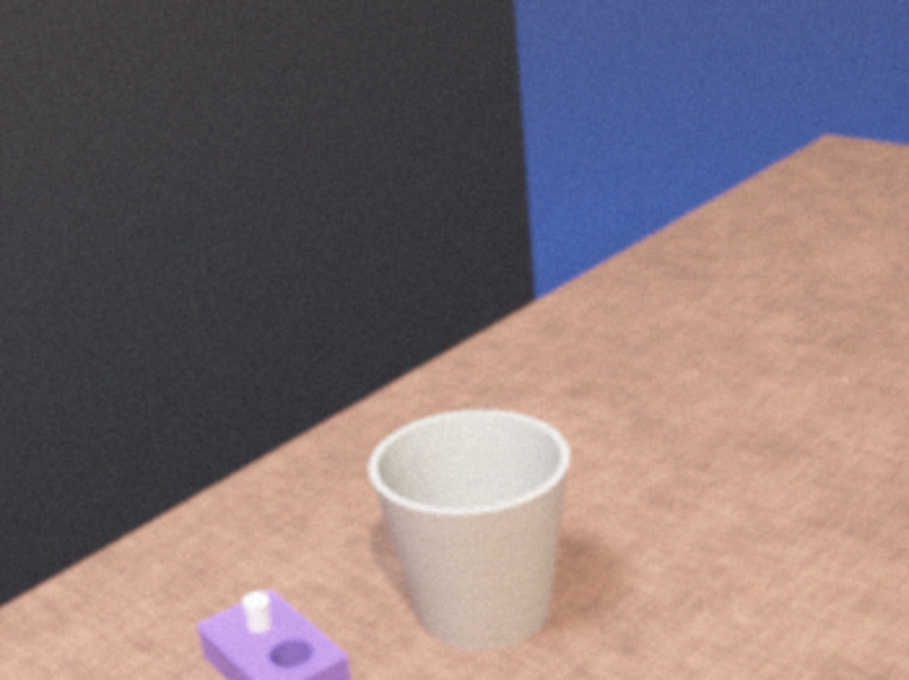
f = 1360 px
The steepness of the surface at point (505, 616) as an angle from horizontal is 81°.
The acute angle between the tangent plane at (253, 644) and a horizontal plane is 1°.
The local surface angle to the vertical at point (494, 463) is 10°.
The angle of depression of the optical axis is 25°.
